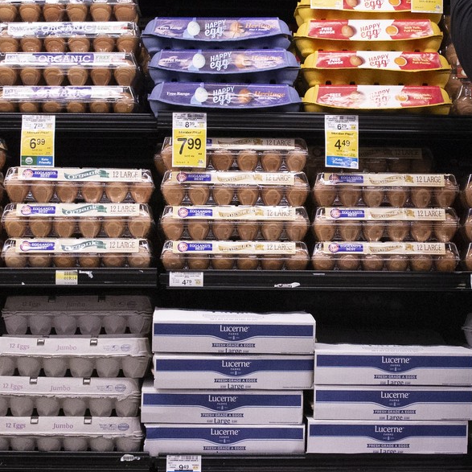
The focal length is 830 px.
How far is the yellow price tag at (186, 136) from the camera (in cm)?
260.0
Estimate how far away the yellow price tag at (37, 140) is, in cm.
262.9
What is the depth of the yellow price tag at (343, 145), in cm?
260.4
